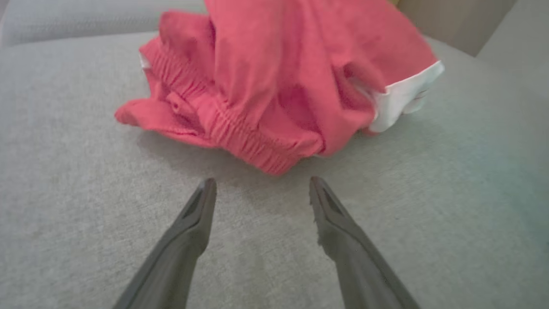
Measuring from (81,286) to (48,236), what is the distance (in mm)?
33

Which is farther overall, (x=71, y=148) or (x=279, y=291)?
(x=71, y=148)

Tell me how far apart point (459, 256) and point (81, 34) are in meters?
0.579

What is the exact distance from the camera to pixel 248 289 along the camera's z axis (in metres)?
0.112

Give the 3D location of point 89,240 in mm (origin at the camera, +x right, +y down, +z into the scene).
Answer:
(-93, 43, 109)

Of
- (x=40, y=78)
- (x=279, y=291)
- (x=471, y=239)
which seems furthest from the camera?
(x=40, y=78)

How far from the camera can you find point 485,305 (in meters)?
0.139

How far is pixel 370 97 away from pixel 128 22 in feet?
1.544

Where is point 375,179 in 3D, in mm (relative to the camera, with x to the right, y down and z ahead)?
(76, 19, 181)

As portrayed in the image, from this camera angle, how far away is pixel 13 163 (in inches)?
4.98

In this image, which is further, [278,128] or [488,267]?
[488,267]

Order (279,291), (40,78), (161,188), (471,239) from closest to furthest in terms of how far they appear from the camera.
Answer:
(279,291) → (161,188) → (471,239) → (40,78)

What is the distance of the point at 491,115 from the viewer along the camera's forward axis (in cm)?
31.5

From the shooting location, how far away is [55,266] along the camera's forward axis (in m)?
0.098

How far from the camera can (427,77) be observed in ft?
0.589

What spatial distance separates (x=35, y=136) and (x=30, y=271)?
9.5 centimetres

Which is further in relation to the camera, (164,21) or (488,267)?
(488,267)

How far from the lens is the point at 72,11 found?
0.388 m

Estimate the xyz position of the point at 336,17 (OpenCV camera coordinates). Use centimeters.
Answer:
(3.6, -8.0, 14.2)

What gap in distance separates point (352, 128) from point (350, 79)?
36 mm

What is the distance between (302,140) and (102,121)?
0.480 ft

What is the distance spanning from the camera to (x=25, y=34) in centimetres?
35.1

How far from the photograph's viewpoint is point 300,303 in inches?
4.50
